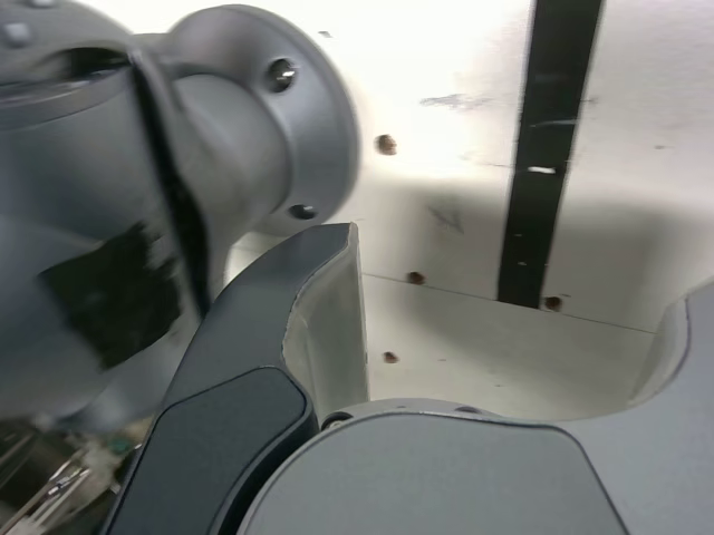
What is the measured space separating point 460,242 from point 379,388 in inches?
5.21

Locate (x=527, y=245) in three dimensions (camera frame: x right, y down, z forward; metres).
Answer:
(0.074, -0.009, 0.185)

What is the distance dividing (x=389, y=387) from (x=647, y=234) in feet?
0.571

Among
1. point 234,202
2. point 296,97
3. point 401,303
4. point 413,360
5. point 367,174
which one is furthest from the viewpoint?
point 413,360

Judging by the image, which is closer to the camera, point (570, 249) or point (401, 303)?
point (570, 249)

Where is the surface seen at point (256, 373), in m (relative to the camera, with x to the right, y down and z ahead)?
(-0.017, 0.018, 0.074)

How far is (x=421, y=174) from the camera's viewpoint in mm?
185

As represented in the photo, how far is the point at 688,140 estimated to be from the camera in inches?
5.52

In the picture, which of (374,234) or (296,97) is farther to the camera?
(374,234)

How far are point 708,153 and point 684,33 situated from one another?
0.039m

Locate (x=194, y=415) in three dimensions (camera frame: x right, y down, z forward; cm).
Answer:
(-2.5, 2.3, 6.9)

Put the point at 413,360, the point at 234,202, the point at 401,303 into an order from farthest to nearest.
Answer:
the point at 413,360 → the point at 401,303 → the point at 234,202

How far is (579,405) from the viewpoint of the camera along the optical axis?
0.744ft

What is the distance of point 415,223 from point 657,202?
0.093 meters

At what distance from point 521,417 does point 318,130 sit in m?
0.195

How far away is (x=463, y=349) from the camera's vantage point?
0.775 feet

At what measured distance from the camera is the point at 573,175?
16.1cm

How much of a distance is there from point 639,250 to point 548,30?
0.293 ft

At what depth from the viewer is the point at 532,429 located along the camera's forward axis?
0.057 meters

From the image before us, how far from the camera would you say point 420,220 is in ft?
0.652

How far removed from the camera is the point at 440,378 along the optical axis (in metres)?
0.259

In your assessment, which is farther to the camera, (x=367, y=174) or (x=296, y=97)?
(x=367, y=174)

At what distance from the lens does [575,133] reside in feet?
0.499
